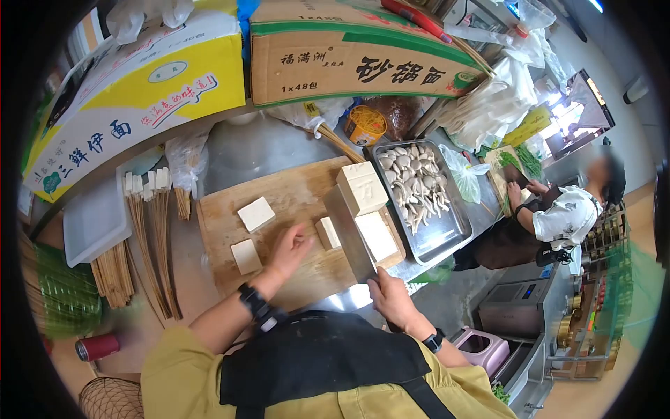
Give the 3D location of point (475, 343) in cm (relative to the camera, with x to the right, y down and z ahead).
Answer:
(129.3, 126.0, 153.4)

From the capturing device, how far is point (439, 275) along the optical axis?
119.8cm

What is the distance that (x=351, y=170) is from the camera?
0.51 meters

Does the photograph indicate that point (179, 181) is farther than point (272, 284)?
Yes

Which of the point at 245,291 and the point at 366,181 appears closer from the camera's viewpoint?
the point at 245,291

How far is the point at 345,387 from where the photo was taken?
166 mm

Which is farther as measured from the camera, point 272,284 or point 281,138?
point 281,138

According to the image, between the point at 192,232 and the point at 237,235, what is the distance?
145 mm

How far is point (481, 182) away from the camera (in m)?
0.83

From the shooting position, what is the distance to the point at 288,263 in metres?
0.36

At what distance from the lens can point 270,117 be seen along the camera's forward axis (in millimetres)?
602

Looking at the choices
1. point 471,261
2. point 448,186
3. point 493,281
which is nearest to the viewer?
point 448,186

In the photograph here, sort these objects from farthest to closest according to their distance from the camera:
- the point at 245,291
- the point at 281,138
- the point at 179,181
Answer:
the point at 281,138
the point at 179,181
the point at 245,291

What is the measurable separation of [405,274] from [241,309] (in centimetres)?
45.4

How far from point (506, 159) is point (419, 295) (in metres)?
1.19

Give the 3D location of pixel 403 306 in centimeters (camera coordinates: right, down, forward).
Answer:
(10.2, 15.7, 33.2)

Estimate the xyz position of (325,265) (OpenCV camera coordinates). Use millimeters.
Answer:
(-44, 122, 503)

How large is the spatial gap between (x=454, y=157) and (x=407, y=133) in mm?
216

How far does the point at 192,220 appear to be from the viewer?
461 mm

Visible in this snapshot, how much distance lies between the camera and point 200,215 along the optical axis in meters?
0.44

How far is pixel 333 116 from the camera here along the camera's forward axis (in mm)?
590

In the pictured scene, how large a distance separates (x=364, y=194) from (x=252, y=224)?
0.863 ft

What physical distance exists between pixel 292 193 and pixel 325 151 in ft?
0.61
